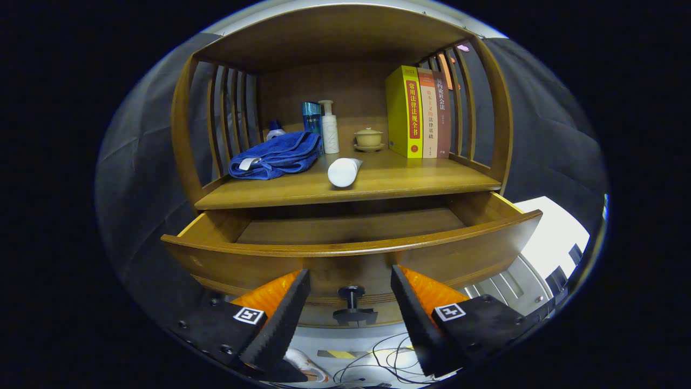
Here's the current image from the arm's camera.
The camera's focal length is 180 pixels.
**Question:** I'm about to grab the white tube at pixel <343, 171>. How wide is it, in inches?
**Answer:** 1.5 inches.

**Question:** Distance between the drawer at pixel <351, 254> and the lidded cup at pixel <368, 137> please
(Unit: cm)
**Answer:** 38.8 centimeters.

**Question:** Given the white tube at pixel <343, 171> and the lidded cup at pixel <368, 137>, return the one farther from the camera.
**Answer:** The lidded cup.

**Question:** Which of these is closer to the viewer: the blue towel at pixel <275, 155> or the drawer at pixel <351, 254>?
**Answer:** The drawer.

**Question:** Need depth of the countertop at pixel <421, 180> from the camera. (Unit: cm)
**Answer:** 24.7 centimeters.

